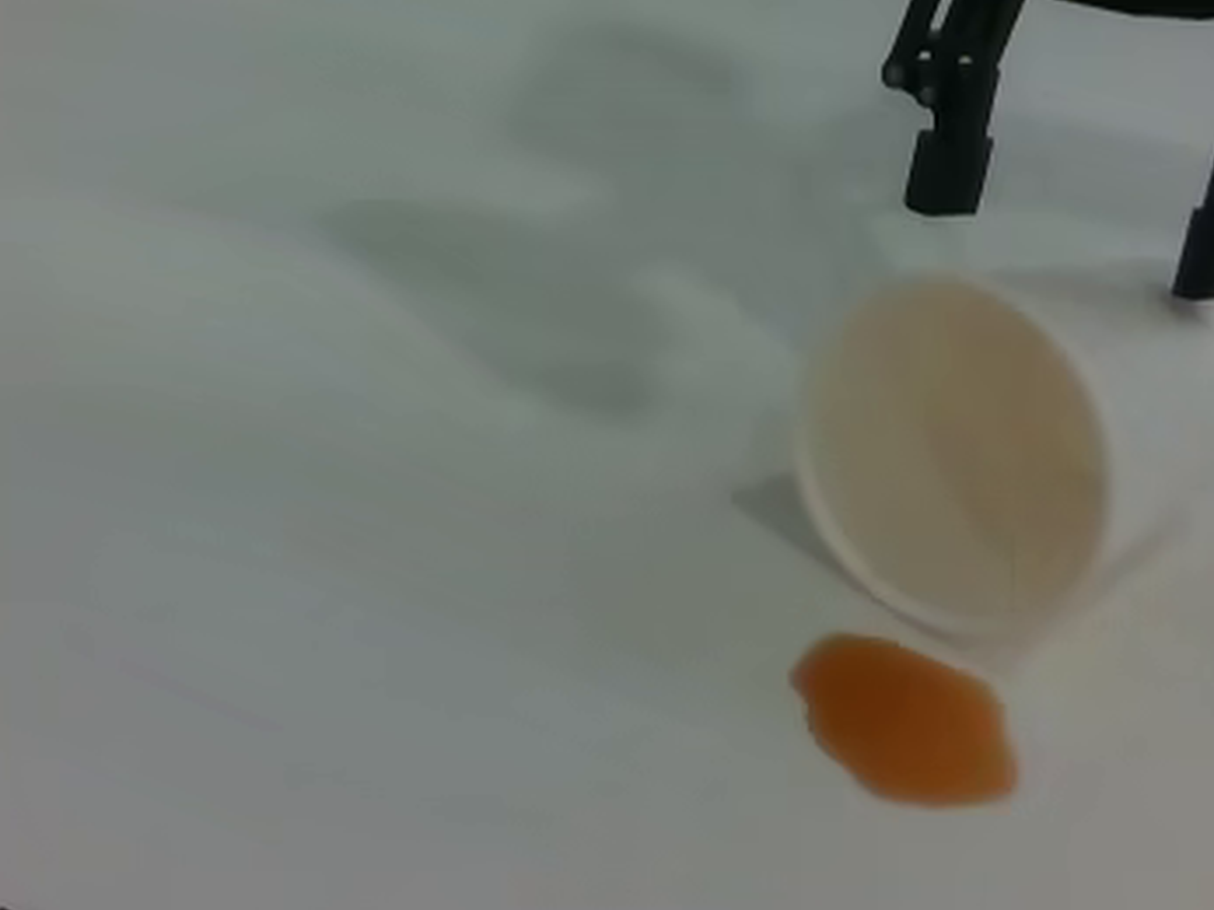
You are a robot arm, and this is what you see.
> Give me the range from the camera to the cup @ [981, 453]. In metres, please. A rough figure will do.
0.42 metres
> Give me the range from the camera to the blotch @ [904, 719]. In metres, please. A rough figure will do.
0.39 metres
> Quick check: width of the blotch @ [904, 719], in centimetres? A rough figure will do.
4 centimetres
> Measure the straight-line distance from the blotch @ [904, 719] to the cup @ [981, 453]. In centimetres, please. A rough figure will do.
6 centimetres
